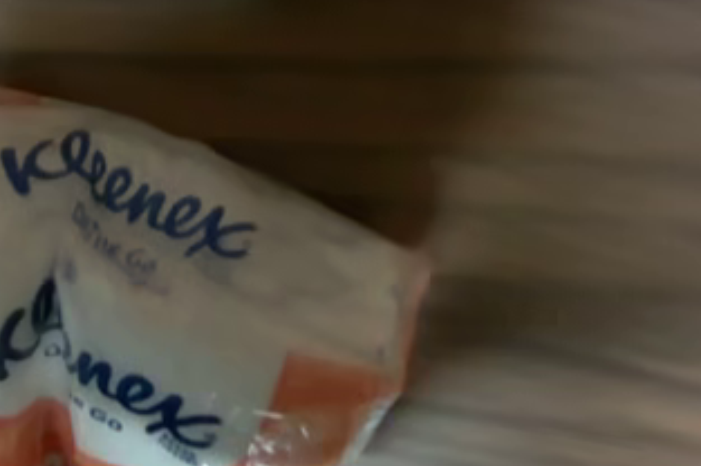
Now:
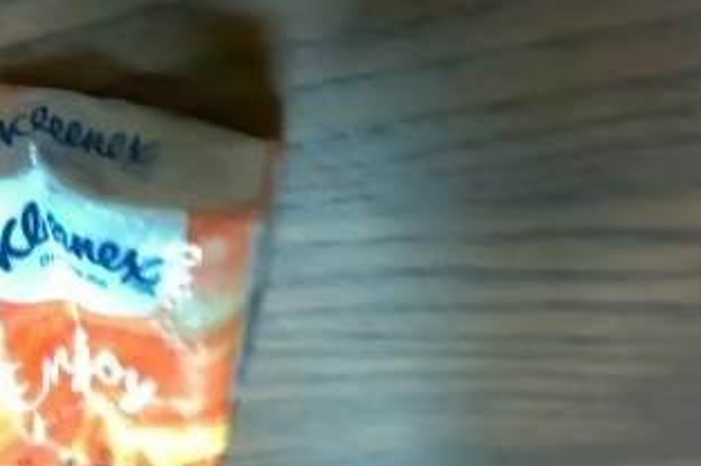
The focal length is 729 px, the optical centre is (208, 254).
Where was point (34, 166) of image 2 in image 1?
moved
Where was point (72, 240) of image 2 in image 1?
moved
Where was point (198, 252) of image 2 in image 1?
moved
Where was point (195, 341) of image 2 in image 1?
moved
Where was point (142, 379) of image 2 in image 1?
moved
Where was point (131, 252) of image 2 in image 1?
moved
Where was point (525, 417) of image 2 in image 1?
out of view
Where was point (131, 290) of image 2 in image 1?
moved
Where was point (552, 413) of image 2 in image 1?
out of view
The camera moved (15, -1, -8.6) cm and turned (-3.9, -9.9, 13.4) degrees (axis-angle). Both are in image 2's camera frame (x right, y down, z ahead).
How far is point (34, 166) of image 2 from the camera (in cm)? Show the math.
Same point in image 1: it moved, so can't triangulate
Depth ≈ 10.1 cm
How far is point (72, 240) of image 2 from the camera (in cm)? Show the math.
Same point in image 1: it moved, so can't triangulate
Depth ≈ 10.5 cm
